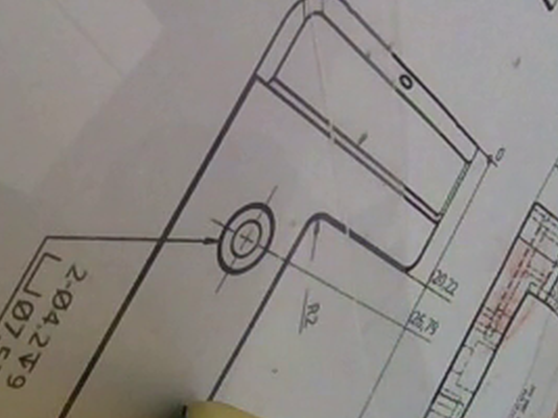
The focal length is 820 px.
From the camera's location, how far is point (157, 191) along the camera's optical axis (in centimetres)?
7.9

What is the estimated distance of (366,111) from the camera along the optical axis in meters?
0.098

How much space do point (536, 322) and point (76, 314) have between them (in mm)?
97

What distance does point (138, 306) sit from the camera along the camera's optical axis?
0.083 meters

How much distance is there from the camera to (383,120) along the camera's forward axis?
0.101 metres

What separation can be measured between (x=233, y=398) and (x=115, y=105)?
4.2cm

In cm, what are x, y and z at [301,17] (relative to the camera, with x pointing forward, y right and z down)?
(8.5, 0.2, -2.0)

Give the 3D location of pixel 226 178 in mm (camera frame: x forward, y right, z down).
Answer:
(85, -6, -3)

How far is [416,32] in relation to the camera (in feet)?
0.327

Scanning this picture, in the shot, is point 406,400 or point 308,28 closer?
point 308,28

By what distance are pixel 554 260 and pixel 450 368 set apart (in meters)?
0.029

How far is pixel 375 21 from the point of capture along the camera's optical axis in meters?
0.094

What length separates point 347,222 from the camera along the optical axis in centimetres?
10.3

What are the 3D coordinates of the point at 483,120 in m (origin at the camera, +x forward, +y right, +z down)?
(0.117, 0.028, -0.012)

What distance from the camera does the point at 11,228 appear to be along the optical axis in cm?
6.8

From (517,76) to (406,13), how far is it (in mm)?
29

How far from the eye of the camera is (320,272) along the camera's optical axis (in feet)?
0.335

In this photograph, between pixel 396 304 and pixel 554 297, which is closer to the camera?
pixel 396 304

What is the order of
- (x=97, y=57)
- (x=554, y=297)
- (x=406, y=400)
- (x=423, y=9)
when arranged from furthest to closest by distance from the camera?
(x=554, y=297) > (x=406, y=400) > (x=423, y=9) > (x=97, y=57)

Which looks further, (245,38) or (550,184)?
(550,184)

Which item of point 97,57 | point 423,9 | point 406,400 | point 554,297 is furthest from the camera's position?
point 554,297

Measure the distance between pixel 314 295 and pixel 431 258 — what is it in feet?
0.077
